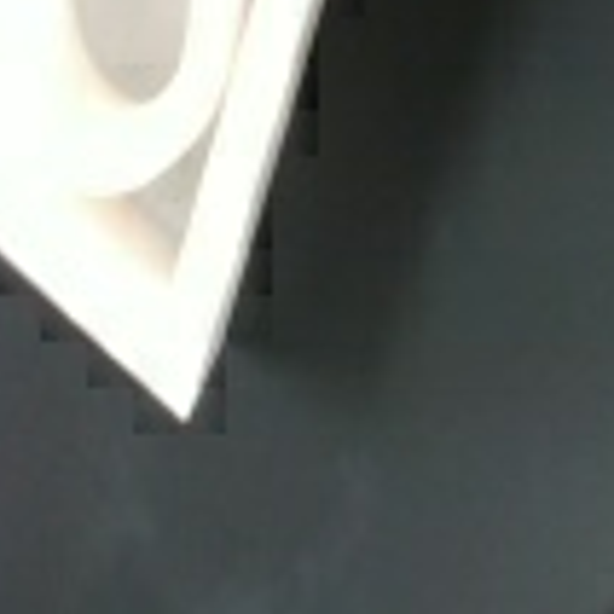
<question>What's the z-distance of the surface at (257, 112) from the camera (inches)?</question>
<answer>5.0 inches</answer>
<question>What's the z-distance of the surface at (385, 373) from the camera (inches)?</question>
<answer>6.2 inches</answer>
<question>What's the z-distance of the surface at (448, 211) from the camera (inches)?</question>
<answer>6.1 inches</answer>
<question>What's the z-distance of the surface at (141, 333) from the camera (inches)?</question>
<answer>5.1 inches</answer>
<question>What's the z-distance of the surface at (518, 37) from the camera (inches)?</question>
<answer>6.0 inches</answer>
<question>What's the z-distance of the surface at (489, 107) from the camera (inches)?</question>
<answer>6.0 inches</answer>
